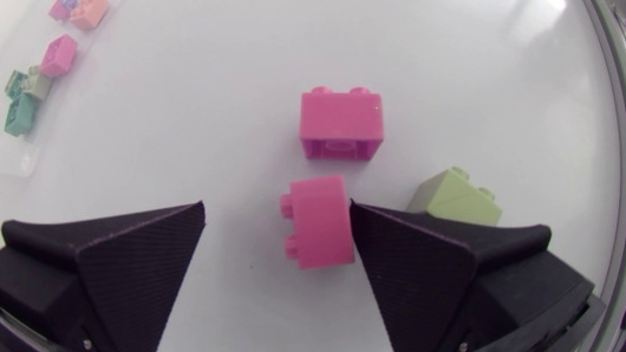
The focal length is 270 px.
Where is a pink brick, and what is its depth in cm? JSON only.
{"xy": [314, 204], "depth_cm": 9.0}
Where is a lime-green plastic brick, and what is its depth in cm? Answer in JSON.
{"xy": [448, 199], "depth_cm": 8.0}
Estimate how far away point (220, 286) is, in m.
0.114
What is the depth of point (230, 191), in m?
0.128
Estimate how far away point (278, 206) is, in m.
0.122
